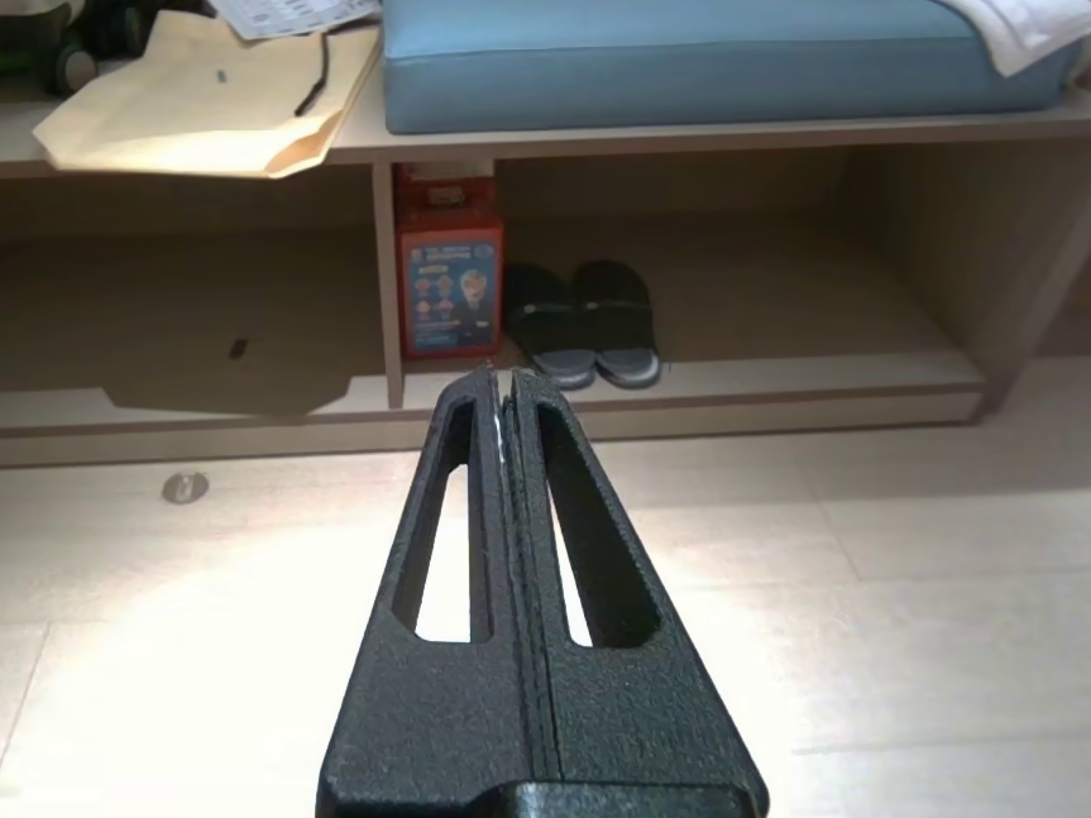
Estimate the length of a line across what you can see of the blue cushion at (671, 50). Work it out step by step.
Actual size ≈ 70.5 cm
Edge pixels: (384, 50), (1078, 50)
Size in the image = 1078 - 384 = 694 px
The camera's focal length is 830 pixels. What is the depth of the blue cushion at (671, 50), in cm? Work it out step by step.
Distance = focal length × actual size / size in the image = 830 × 70.5 / 694 = 84.3 cm
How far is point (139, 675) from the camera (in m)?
0.87
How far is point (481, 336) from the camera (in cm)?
112.4
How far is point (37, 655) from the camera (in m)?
0.89
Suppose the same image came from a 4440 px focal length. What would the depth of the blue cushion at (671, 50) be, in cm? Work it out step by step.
Distance = focal length × actual size / size in the image = 4440 × 70.5 / 694 = 451.0 cm
